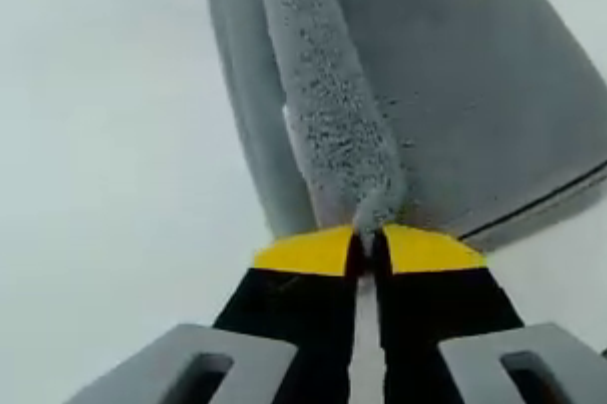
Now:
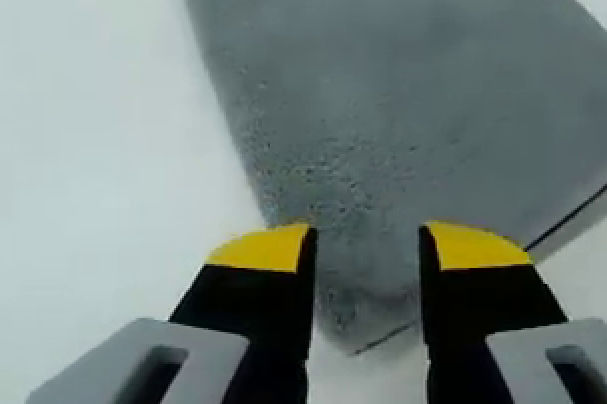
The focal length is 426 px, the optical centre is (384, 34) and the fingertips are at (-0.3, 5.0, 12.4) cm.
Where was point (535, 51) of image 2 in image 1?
[518, 53]
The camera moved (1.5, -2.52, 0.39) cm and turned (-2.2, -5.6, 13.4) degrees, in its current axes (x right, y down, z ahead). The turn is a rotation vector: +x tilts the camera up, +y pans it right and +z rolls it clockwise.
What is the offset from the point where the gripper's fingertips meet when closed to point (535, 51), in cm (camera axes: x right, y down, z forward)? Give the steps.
Match in image 1: (518, 53)
Lens distortion: small
Without the rotation = (518, 53) rotated by (2.2, 5.6, -13.4) degrees = (564, -1)
Disparity in y = -1 - 51 = -52 px
Pixels from centre = -1 - 34 = -35 px
Depth = (focal length × move down - pixels from centre × move ahead) / disparity = (426 × (-2.52) - (-35) × 0.39) / (-52) = (-1073.52 - (-13.65)) / (-52) = -1059.87 / (-52) = 20.4 cm
Right of the camera ≈ 7.6 cm
Down from the camera ≈ 0.8 cm
From the fingertips = (right, down, depth) - fingertips = (7.6, 0.8, 20.4) - (-0.3, 5.0, 12.4) = (7.9, -4.2, 8.0) cm
If I closed now, would that point be between the fingertips? no
